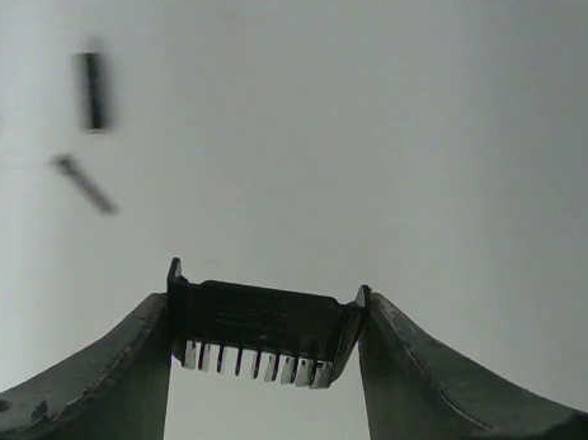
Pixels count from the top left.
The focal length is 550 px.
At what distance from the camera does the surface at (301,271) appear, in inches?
15.0 in

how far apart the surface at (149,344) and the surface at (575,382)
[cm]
28.3 cm

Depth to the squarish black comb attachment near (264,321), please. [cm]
13.0 cm

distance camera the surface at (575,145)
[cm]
31.5 cm

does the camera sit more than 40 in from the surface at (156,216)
No

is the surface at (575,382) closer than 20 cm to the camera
No

